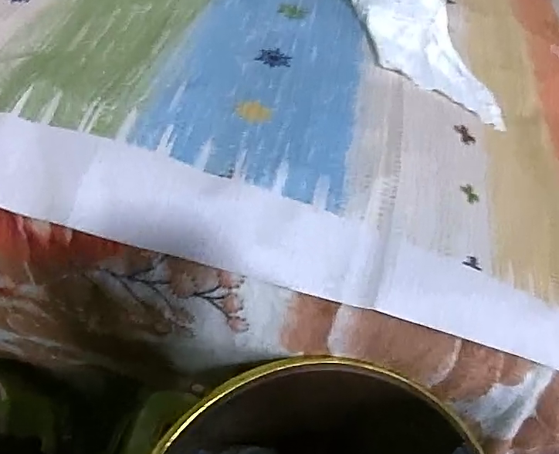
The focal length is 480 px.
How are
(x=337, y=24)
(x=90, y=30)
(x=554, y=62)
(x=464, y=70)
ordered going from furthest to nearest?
(x=554, y=62)
(x=464, y=70)
(x=337, y=24)
(x=90, y=30)

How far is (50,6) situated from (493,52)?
400mm

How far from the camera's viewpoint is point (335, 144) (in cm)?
27.2

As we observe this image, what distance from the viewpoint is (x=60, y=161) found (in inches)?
8.56

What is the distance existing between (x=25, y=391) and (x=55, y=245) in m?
0.35

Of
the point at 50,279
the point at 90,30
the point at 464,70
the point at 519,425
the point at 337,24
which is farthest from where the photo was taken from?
the point at 464,70

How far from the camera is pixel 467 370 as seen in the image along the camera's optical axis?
0.26 meters

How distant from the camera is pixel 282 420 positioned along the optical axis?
1.178ft

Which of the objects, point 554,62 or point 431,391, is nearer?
point 431,391

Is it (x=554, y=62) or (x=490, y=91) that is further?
(x=554, y=62)

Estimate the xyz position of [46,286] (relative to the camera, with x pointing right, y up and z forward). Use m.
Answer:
(-0.132, -0.027, 0.244)

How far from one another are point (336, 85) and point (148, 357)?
8.45 inches

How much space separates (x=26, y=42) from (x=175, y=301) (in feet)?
0.61

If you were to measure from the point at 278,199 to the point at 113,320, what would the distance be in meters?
0.12

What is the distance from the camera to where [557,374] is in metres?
0.27

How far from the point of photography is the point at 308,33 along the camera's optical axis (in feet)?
1.07

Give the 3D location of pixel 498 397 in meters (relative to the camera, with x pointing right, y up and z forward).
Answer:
(0.144, -0.108, 0.273)

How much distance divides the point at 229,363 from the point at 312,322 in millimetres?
63

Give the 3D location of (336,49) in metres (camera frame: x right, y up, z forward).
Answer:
(0.037, 0.129, 0.323)

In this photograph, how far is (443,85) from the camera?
13.65 inches

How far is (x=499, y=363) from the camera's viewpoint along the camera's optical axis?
0.858 ft

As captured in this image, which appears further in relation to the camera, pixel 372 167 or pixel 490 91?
pixel 490 91

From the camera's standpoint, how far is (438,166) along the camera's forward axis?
29.2cm
